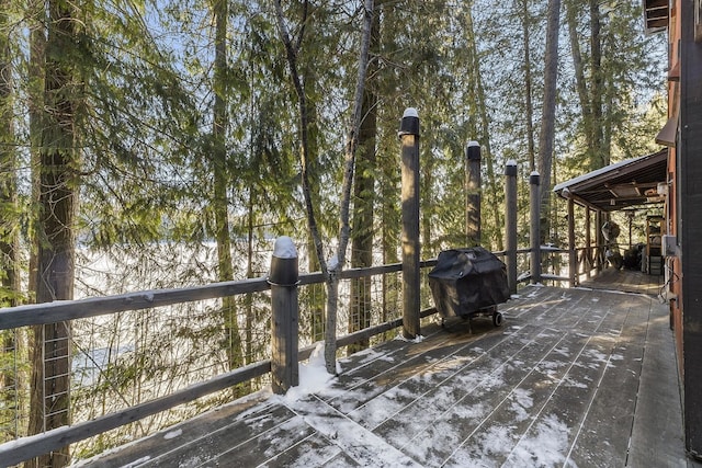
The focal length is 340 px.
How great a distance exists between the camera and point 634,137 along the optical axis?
1079 cm

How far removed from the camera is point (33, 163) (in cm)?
330

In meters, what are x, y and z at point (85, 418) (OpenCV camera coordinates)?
(-3.06, 2.12, 3.90)

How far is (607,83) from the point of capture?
10.6 m

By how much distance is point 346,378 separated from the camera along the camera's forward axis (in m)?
2.89

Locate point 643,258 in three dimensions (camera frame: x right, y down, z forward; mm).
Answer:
(8381, 692, 9742)

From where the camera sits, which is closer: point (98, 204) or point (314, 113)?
point (98, 204)

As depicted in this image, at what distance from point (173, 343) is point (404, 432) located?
336 centimetres

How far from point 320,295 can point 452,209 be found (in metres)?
2.90

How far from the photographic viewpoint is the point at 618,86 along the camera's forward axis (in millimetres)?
10578

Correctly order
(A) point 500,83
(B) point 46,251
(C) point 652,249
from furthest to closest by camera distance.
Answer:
(A) point 500,83
(C) point 652,249
(B) point 46,251

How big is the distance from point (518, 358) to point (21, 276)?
7.31 metres

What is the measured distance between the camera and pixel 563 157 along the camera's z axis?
1264 cm

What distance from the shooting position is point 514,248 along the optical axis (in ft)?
20.0

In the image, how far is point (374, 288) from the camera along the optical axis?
6.36m

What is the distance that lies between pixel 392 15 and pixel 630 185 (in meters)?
5.69

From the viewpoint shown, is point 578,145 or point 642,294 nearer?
point 642,294

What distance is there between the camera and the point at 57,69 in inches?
124

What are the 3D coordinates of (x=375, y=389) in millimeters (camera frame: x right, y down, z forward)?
(195, 1231, 2686)

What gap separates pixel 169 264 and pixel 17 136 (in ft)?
6.28

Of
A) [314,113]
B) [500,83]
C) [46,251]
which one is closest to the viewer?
[46,251]

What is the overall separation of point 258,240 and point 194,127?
1.81 meters
